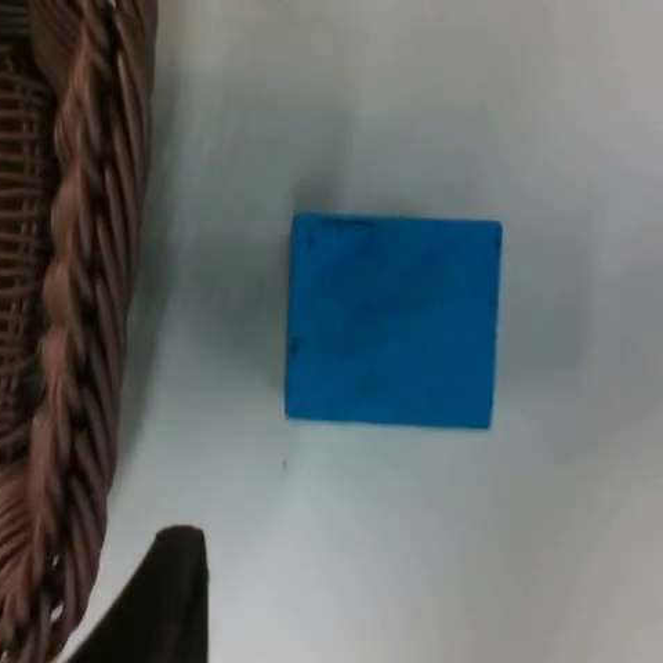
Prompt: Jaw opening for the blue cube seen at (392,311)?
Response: 2 inches.

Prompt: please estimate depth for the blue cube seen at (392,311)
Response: 8 inches.

